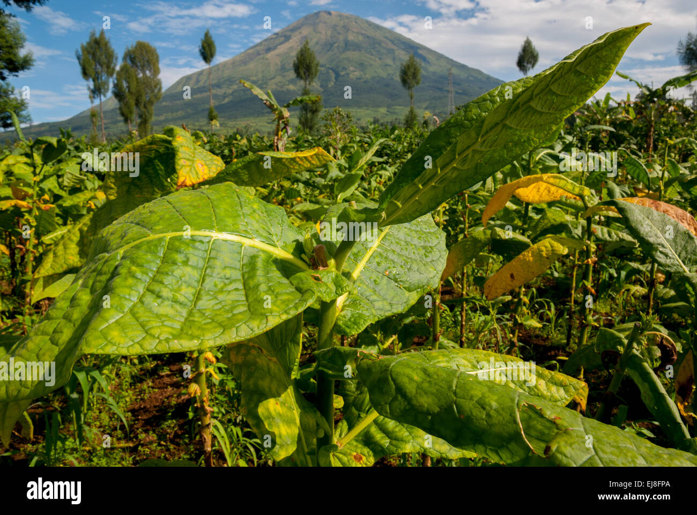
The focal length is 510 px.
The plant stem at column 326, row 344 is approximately 1.1 inches in width.
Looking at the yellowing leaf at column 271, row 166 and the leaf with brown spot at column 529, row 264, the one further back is the leaf with brown spot.
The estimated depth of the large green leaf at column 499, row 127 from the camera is 29.4 inches.
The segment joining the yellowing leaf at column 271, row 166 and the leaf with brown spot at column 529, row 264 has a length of 36.3 inches.
